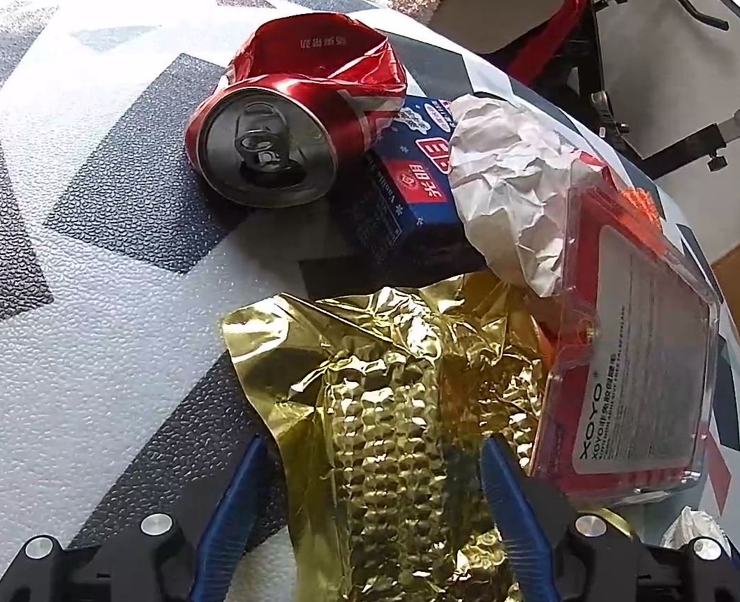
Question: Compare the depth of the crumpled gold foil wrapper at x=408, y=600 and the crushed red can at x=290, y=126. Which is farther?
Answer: the crushed red can

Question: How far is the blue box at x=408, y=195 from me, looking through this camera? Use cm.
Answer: 15.1 cm

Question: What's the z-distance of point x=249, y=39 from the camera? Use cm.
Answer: 17.3 cm

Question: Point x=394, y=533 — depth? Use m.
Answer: 0.101 m

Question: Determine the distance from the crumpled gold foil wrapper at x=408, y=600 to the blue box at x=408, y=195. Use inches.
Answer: 5.1 in

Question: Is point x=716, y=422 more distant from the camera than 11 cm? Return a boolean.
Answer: true

